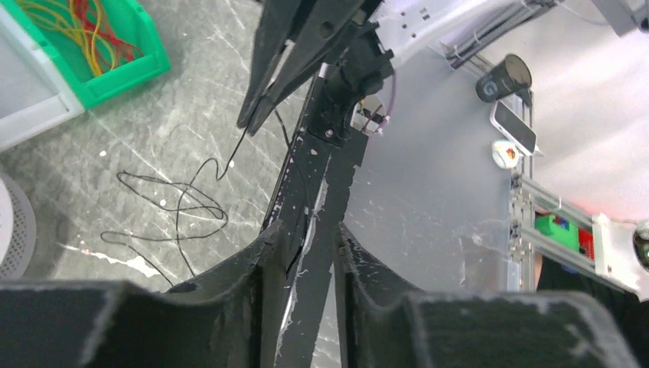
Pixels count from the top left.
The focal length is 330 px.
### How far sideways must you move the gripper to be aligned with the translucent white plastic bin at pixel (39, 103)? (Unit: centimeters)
left by 31.1

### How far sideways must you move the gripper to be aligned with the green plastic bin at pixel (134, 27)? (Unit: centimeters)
left by 24.7

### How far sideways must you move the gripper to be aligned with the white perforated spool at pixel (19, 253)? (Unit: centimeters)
left by 32.5

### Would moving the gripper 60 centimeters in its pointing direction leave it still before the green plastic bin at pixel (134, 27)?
No.

